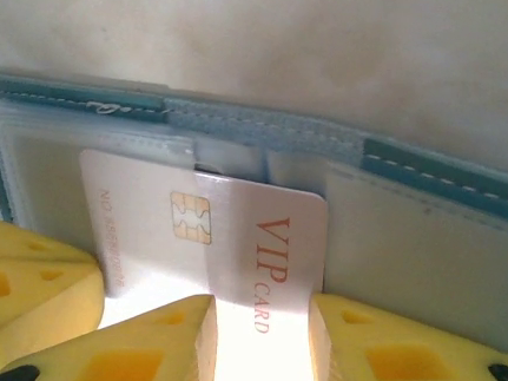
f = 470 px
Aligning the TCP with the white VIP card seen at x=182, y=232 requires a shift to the left.
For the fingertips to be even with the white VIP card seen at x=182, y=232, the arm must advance 1.0 cm.
